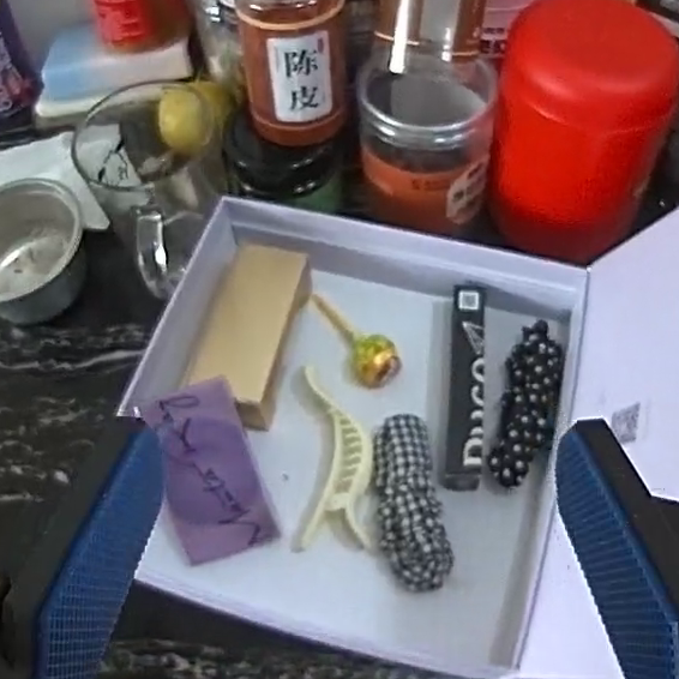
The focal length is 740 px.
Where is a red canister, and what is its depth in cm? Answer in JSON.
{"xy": [581, 122], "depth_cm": 37.3}
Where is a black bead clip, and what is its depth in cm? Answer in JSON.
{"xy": [527, 410], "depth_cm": 37.9}
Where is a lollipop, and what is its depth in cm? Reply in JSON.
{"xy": [377, 356], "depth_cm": 40.8}
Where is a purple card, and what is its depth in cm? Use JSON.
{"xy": [212, 482], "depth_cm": 35.5}
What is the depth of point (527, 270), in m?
0.41
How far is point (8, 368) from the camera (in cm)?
43.7
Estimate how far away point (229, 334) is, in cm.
40.4
